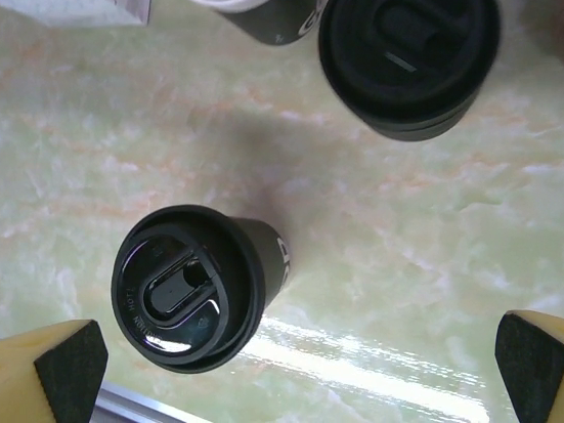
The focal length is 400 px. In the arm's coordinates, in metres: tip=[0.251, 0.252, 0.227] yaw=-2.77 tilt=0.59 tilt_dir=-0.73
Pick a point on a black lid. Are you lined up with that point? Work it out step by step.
Black lid: pixel (408, 34)
Where the gripper would land: (382, 249)
Gap right in the image ≈ 0.027 m
Gap up in the image ≈ 0.111 m
Image right, in the arm's axes = (cos(yaw), sin(yaw)) = (cos(-2.77), sin(-2.77)) = (-0.932, -0.363)
Image up, in the arm's axes = (-sin(yaw), cos(yaw)) = (0.363, -0.932)
Move = gap right × image right + gap up × image up = 0.027 × (-0.932, -0.363) + 0.111 × (0.363, -0.932) = (0.015, -0.113) m
Goal = tip + move = (0.251, 0.252) + (0.015, -0.113) = (0.266, 0.139) m
Distance to move = √(0.015² + (-0.113)²) = 0.114 m
Lined up (within 0.02 m)? 0.114 ≥ 0.02, so no
